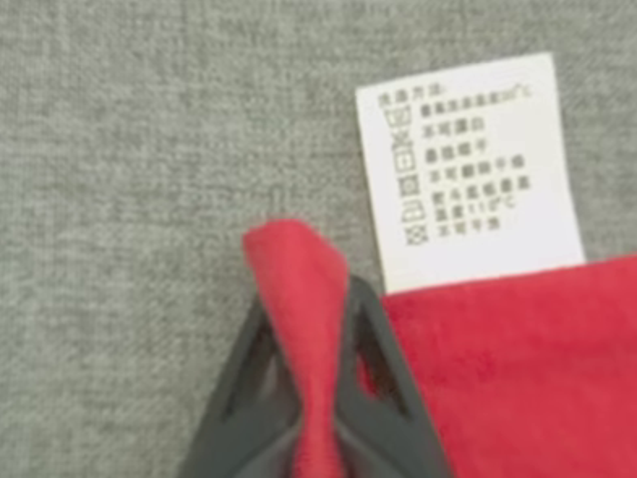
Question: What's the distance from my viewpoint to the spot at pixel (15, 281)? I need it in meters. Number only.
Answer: 0.089

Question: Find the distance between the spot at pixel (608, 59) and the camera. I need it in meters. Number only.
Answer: 0.112

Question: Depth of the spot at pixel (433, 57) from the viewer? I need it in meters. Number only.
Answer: 0.108

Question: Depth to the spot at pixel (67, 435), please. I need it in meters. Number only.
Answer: 0.083

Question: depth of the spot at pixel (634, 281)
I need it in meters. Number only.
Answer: 0.099

